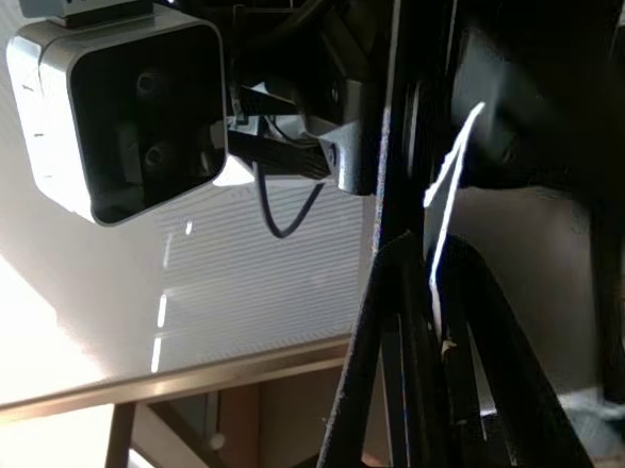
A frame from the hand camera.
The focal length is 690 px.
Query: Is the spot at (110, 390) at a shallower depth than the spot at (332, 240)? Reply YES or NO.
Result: NO.
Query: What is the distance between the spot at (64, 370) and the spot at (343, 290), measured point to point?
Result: Approx. 491 millimeters.
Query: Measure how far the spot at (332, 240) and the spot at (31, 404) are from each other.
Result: Approx. 627 millimeters.
